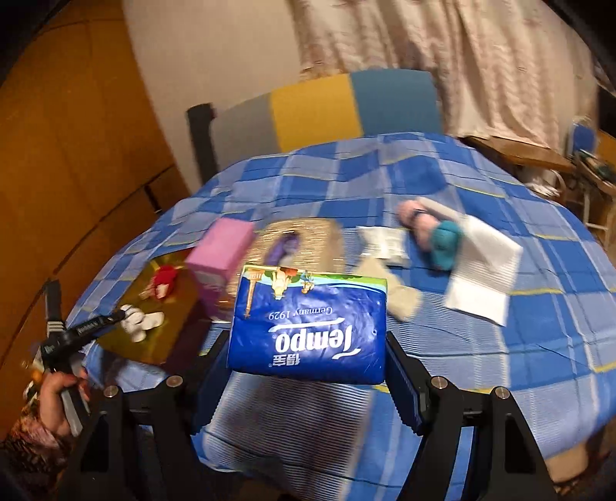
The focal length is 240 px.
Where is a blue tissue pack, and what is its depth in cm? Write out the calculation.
Position in the image: (300, 324)
Endpoints: (233, 316), (385, 334)
Size in pixels = √((385 - 233)² + (334 - 316)²) = 153 px
Real size ≈ 6.7 cm
Distance from the camera = focal length × real size / size in pixels = 240 × 6.7 / 153 = 10.5 cm
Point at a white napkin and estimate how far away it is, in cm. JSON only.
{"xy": [482, 280], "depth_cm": 28.1}
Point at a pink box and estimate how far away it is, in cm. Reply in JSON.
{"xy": [216, 256], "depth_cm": 28.0}
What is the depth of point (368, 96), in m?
0.791
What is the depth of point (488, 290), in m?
0.274
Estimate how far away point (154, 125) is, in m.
1.153
